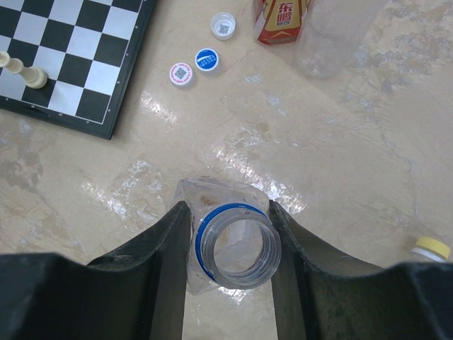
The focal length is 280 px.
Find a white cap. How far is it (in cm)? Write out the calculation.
Pixel: (222, 23)
Endpoints: (211, 26), (235, 26)
Size in pixels = 235 - 211 = 24 px
Actual size ~ 3.0 cm
Depth = focal length * actual size / size in pixels = 280 * 3.0 / 24 = 35.0 cm
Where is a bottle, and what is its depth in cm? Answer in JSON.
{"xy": [335, 25], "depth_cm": 24.2}
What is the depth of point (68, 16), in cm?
33.7
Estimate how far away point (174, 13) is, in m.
0.354
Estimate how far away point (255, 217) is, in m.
0.125
